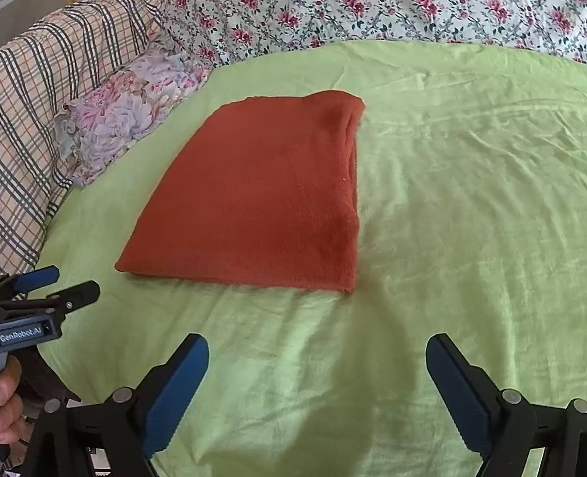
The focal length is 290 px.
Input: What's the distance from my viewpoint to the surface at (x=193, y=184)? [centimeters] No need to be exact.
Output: 27 cm
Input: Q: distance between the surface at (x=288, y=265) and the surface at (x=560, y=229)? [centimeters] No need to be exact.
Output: 20 cm
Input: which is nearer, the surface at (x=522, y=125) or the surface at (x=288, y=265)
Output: The surface at (x=288, y=265)
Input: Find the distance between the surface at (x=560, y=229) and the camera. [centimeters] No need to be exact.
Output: 14 cm
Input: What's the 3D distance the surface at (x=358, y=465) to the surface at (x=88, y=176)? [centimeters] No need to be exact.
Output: 73 cm
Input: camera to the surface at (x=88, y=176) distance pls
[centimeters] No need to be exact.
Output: 54 cm
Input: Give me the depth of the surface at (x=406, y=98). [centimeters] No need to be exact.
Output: 35 cm
